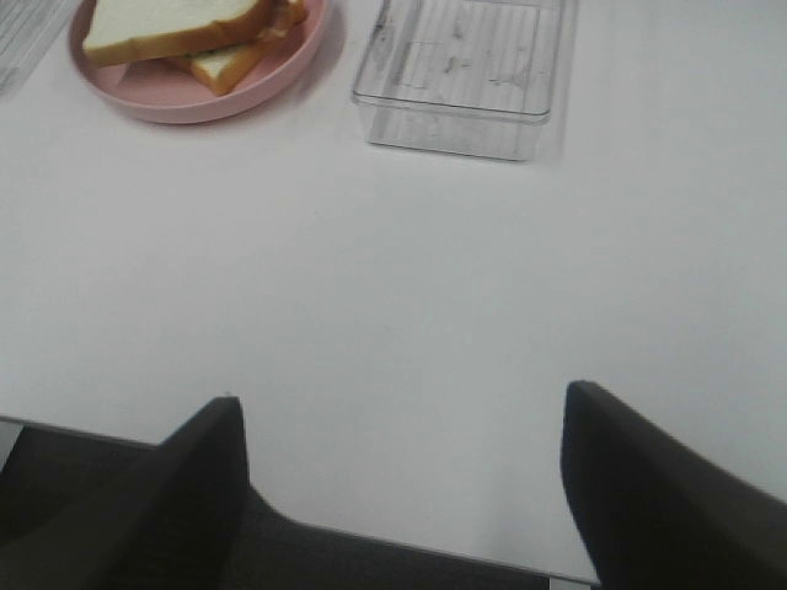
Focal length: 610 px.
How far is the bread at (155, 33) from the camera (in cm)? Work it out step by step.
Actual span ~ 12.0 cm
Edge pixels: (89, 33), (258, 33)
Span in pixels = 258 - 89 = 169 px
Depth = focal length * actual span / span in pixels = 610 * 12.0 / 169 = 43.3 cm
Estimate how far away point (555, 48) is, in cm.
48.8
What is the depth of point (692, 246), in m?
0.392
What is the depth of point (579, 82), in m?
0.471
